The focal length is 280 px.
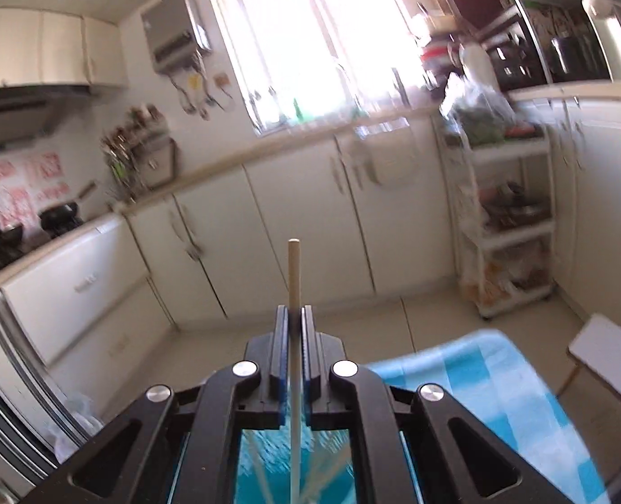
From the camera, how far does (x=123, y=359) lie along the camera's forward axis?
3.310 ft

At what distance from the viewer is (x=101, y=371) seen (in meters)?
0.85

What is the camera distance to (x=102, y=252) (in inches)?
39.27

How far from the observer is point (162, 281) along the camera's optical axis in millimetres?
1312

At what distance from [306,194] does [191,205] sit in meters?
0.51

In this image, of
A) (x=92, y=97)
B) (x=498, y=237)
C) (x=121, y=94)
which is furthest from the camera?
(x=121, y=94)

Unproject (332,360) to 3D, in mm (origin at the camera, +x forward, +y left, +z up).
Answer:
(88, -8, -36)

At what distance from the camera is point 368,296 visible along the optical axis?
1183 millimetres

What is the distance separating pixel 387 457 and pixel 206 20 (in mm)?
2003

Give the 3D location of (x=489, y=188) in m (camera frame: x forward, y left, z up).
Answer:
(0.848, -0.666, 0.229)

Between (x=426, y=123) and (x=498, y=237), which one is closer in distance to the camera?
(x=498, y=237)

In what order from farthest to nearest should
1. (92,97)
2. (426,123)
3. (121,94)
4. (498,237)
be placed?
(121,94), (92,97), (426,123), (498,237)

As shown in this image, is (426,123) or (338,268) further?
(338,268)

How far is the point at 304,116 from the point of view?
1.46 meters

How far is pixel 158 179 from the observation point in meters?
1.50

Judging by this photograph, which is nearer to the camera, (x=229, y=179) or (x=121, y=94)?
(x=229, y=179)

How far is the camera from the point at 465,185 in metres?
0.78

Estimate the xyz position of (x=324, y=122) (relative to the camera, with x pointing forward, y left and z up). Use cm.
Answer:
(144.5, -8.7, 72.8)

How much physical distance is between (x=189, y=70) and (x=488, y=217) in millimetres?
1759

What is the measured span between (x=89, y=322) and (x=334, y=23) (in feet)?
6.53

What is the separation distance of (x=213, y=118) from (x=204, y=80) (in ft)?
0.85

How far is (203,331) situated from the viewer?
1405 millimetres

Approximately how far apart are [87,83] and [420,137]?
5.583 ft
